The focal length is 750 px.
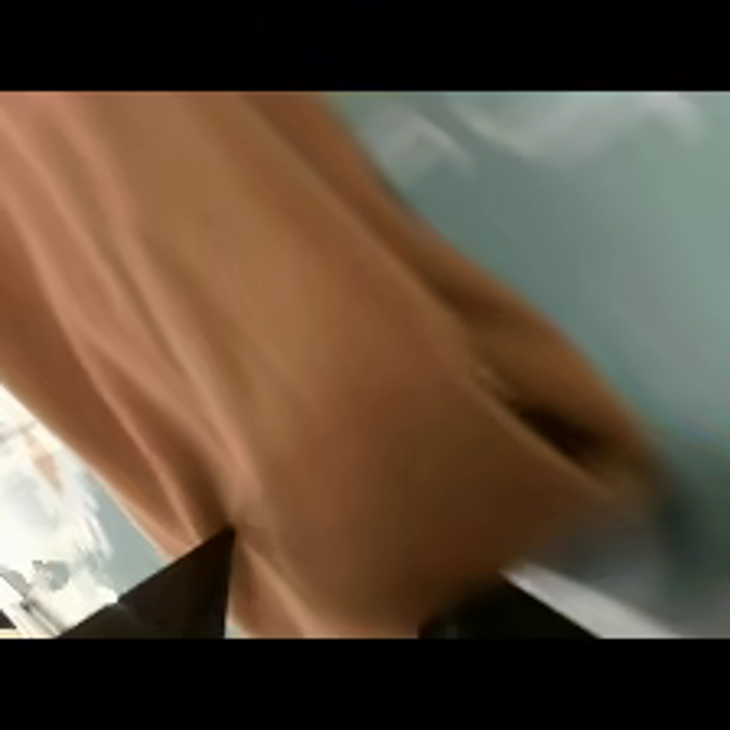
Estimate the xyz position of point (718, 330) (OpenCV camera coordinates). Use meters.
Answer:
(0.055, -0.010, 0.103)

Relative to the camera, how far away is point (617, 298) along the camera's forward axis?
0.369 ft

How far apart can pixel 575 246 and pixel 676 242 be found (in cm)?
1.6

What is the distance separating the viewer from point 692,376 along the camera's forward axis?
0.109 m

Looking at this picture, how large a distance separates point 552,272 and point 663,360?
22 millimetres

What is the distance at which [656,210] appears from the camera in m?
0.101

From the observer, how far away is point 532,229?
0.388 feet

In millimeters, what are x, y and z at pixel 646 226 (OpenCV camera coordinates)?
(46, -25, 104)

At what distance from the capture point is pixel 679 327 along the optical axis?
107 mm

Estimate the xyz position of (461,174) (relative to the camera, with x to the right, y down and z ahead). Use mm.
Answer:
(24, -38, 123)

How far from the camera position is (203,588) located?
0.159 metres

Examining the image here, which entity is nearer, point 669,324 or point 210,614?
point 669,324

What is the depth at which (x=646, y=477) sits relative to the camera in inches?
4.89

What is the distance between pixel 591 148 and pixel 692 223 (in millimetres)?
17

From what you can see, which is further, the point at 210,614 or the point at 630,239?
the point at 210,614

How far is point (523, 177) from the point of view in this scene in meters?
0.115

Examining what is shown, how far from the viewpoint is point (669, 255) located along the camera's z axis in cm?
10.3

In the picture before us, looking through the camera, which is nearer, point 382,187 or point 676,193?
point 676,193

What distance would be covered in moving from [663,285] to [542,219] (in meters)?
0.021
